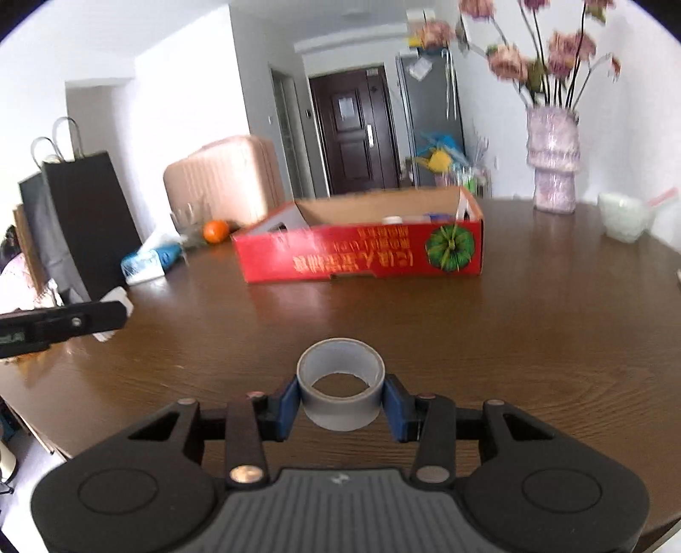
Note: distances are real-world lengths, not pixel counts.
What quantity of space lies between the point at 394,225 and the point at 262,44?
12.062 ft

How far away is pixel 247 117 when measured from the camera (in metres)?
2.430

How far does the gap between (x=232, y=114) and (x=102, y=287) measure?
2629mm

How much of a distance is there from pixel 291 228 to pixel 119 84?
3760 mm

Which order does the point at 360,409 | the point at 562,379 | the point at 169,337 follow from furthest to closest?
1. the point at 169,337
2. the point at 562,379
3. the point at 360,409

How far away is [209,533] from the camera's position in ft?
0.124

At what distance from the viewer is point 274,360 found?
0.269 metres

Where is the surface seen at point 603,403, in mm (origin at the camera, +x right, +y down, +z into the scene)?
(182, 66, 156)

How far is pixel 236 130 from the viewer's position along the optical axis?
2.465 metres

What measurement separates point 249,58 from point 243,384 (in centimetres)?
336.2

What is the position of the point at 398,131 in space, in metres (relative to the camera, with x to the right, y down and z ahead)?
(0.811, -2.567, 4.052)

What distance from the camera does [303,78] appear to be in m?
3.743

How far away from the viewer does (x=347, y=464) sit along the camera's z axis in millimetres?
170

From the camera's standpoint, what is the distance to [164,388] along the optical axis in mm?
254

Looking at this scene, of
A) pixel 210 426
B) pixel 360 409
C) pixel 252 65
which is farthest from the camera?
pixel 252 65

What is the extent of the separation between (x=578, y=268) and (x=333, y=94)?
477.1cm

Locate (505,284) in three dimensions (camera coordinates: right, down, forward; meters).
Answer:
(0.181, -0.025, 0.318)

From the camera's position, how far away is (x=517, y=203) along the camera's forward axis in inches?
24.86

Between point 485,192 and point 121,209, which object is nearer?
point 121,209

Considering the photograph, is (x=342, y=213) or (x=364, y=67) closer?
(x=342, y=213)

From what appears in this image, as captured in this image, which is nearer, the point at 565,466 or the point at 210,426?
the point at 565,466

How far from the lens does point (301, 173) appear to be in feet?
12.703

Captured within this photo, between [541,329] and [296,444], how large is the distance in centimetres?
22.2
